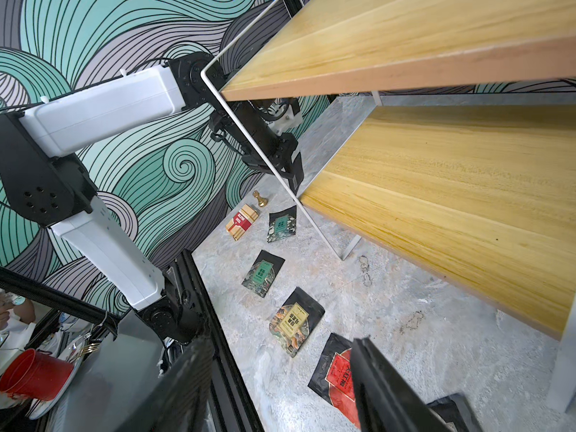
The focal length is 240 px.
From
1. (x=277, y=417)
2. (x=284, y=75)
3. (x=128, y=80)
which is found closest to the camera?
(x=284, y=75)

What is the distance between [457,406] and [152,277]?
18.37 inches

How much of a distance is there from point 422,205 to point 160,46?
687 millimetres

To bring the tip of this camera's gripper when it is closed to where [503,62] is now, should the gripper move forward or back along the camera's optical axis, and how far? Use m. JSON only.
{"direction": "back", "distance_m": 0.020}

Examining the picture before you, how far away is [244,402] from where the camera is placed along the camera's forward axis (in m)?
0.393

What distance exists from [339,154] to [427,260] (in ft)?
0.629

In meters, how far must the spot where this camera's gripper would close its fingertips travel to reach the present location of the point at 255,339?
0.397

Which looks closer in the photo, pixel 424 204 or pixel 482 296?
pixel 482 296

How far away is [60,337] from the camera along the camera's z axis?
0.872m

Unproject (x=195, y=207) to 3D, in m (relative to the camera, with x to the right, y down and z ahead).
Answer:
(-0.298, -0.026, 0.764)

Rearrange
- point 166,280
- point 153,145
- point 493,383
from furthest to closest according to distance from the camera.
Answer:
point 153,145, point 166,280, point 493,383

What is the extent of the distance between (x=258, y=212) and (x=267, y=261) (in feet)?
0.544

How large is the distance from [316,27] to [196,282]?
1.983ft

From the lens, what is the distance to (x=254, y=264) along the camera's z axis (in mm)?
563

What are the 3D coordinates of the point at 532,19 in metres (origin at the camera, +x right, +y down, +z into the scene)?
(0.070, -0.053, 0.073)

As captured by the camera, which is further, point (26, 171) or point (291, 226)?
point (291, 226)

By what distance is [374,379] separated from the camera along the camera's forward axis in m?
0.081

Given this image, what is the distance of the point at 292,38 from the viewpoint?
8.45 inches

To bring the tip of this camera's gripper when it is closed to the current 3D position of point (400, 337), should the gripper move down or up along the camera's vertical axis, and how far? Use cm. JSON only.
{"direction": "down", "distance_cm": 10.3}

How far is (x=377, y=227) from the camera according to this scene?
0.839 ft

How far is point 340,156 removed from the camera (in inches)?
13.90

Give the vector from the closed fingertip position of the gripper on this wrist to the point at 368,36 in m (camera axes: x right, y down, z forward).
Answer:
(0.046, -0.137, 0.032)

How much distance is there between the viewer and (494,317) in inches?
11.82

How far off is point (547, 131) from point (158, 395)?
317mm

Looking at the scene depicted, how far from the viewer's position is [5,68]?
0.463 m

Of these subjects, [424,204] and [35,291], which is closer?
[424,204]

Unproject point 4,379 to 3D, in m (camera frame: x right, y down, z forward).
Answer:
(-0.740, 0.397, 0.598)
